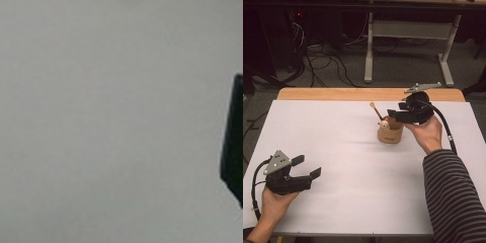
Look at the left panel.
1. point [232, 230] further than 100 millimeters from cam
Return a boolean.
True
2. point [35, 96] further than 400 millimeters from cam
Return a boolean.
False
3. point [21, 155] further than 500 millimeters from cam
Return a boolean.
False
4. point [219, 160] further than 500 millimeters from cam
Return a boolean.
False
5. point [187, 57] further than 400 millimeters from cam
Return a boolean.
False
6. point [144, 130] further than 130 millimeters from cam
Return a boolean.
True
